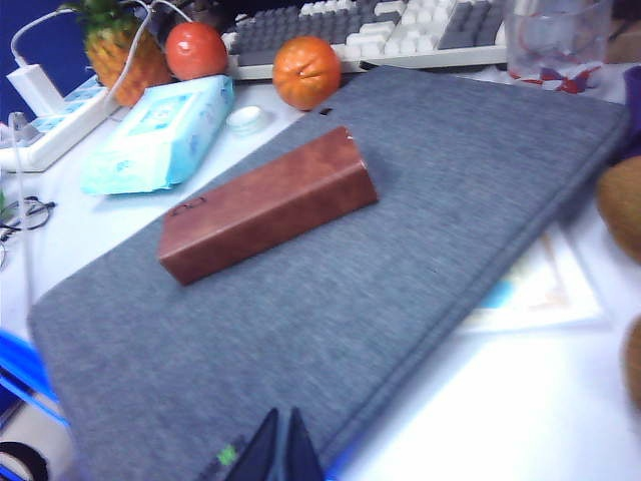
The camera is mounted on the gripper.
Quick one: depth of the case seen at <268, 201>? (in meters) 0.319
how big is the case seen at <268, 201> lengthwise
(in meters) 0.160
